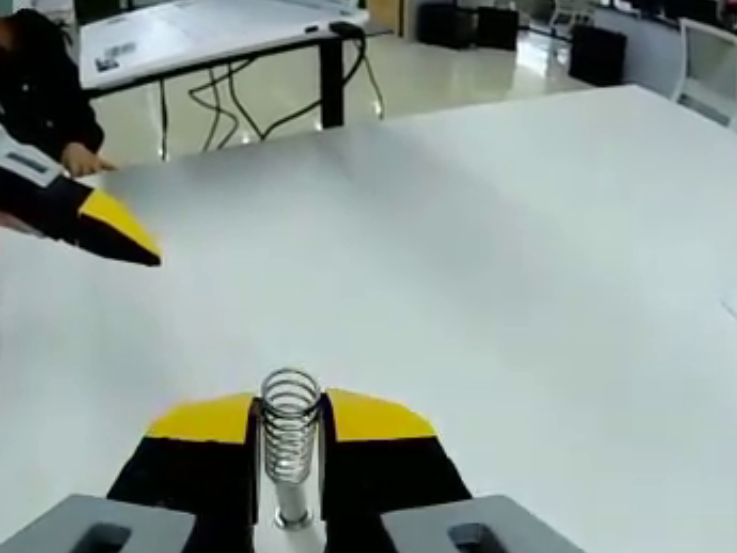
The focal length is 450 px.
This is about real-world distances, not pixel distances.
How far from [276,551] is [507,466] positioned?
11.7 cm

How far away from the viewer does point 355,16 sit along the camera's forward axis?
355 mm

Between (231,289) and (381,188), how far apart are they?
0.185 m

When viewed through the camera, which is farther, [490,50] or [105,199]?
[490,50]

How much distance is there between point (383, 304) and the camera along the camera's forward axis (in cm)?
30.2

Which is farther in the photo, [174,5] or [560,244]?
[174,5]

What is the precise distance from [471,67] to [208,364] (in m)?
4.350

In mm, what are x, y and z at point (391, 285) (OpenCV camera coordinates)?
(17, 6, 319)

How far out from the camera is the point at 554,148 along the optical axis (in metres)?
0.525

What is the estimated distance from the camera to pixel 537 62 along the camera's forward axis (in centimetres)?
428.6

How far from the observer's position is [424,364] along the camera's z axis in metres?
0.264

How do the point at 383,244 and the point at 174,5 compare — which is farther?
the point at 174,5

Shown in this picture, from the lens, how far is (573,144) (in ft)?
1.771

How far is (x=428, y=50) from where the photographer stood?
4.391 metres

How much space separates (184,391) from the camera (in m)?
0.233

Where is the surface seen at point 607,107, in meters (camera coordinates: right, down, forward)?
(0.442, -0.271, 0.690)

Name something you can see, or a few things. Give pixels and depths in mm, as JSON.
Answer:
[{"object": "spring", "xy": [293, 443], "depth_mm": 125}]

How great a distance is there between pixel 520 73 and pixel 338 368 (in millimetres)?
4380
